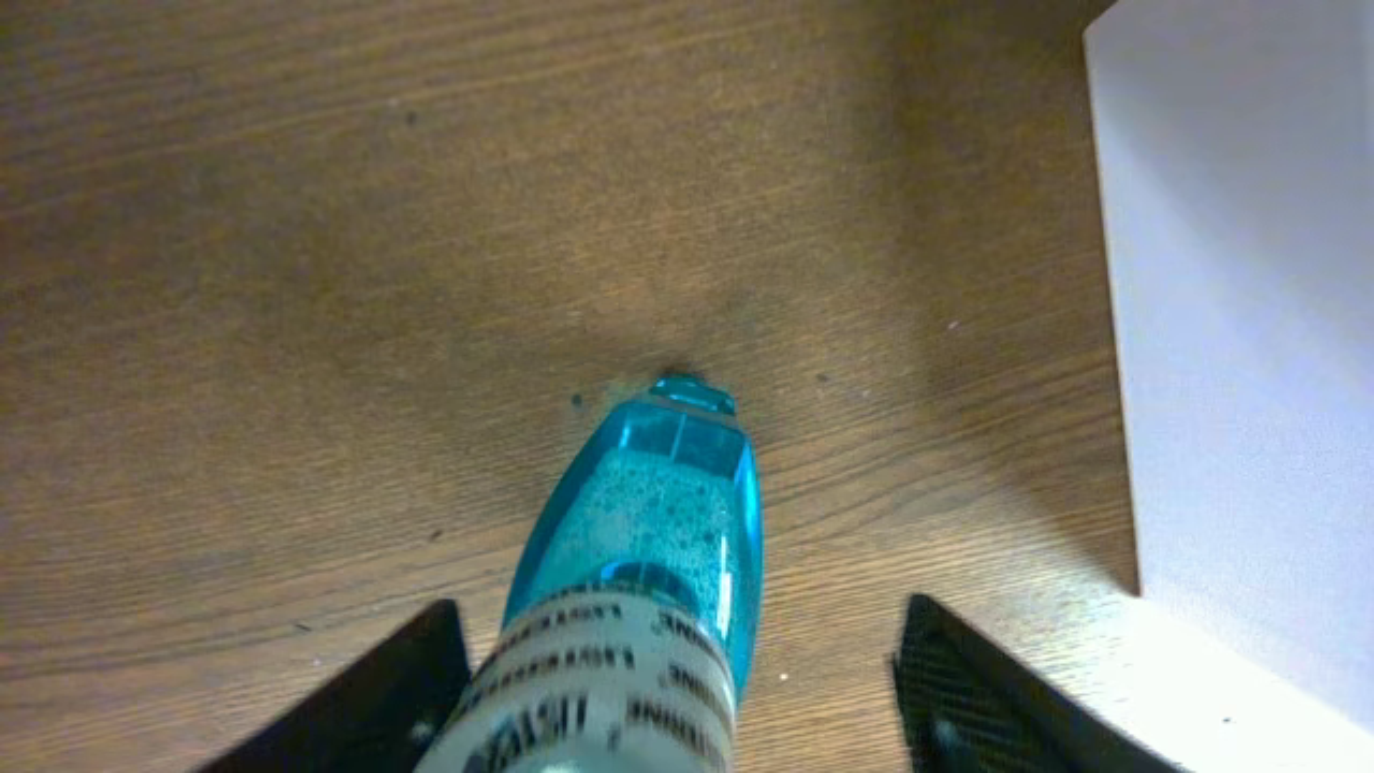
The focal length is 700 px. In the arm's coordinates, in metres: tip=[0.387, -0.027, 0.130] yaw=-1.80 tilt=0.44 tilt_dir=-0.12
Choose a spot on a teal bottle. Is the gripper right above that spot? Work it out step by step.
Teal bottle: at (642, 527)
Going straight down, the gripper lands at: (681, 634)
Offset right in the picture ≈ -0.006 m
Offset up in the picture ≈ 0.015 m
Picture right, in the arm's axes = (cos(yaw), sin(yaw)) = (cos(-1.80), sin(-1.80)) = (-0.227, -0.974)
Picture up, in the arm's axes = (-sin(yaw), cos(yaw)) = (0.974, -0.227)
Move = offset right · picture right + offset up · picture up = -0.006 · (-0.227, -0.974) + 0.015 · (0.974, -0.227) = (0.016, 0.002) m
New position = tip + move = (0.387, -0.027) + (0.016, 0.002) = (0.403, -0.025) m
Length of the move = √(0.016² + 0.002²) = 0.016 m
Lined up (within 0.02 m)? 0.016 < 0.02, so yes
